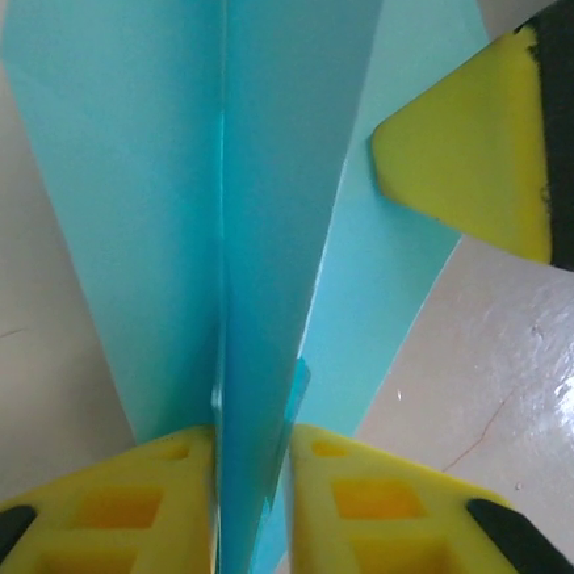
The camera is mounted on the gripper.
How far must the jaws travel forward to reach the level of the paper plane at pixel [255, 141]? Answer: 1 inch
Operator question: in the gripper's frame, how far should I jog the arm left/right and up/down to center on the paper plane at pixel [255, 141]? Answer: 0.1 cm to the right, 5.1 cm up
